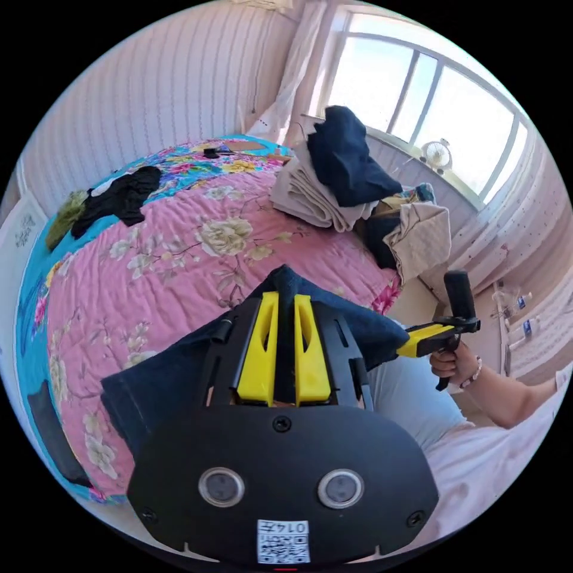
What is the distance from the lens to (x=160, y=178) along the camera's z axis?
2.076 feet

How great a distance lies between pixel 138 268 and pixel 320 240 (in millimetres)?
566

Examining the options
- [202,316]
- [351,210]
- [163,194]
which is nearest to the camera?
[202,316]

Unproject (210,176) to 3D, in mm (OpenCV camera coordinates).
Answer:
(-390, -573, 666)

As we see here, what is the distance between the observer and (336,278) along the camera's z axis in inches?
18.24

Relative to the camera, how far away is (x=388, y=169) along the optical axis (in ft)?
3.528

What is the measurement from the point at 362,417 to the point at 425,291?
2.019 metres

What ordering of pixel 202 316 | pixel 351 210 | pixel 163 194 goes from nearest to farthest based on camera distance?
1. pixel 202 316
2. pixel 351 210
3. pixel 163 194

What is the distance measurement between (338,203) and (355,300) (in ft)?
0.884

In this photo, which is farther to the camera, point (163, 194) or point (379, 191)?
point (163, 194)

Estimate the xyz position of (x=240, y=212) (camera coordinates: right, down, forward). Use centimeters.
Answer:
(-17.3, -28.5, 54.6)

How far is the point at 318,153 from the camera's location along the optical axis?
0.353 metres

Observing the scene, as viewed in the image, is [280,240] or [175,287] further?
[280,240]

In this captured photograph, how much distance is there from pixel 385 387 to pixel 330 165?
1.922 ft

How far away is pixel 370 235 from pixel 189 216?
25.62 inches

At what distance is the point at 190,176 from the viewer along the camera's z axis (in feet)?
2.170

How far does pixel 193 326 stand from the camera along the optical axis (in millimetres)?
324

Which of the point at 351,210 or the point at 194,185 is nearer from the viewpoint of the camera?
the point at 351,210

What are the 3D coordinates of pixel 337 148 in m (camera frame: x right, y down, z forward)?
(0.125, -0.374, 0.331)

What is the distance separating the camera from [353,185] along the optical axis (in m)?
0.362

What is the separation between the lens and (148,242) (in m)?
0.411

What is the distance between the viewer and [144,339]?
0.276 metres

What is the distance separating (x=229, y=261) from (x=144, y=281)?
24.5 cm
